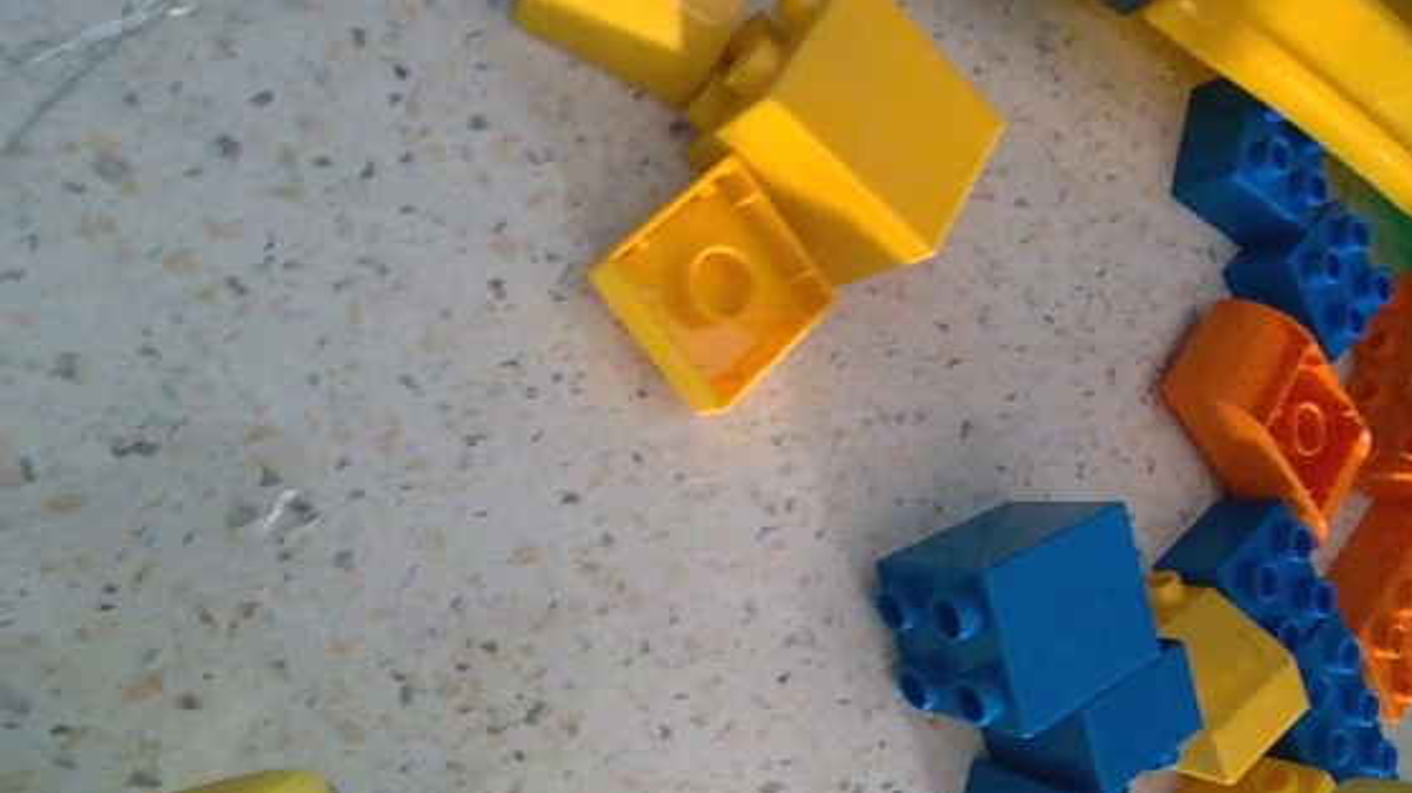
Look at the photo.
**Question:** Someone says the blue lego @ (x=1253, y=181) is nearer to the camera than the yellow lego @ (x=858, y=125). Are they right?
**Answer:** no

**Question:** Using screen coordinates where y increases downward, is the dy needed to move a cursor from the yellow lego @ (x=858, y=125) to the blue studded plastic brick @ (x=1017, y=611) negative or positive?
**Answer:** positive

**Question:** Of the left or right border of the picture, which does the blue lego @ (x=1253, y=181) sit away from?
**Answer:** left

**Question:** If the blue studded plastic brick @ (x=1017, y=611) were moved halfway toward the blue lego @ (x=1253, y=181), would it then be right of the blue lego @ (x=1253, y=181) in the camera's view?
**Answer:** no

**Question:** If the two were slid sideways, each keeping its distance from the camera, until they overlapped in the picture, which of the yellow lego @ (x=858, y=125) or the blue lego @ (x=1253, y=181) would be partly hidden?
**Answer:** the blue lego

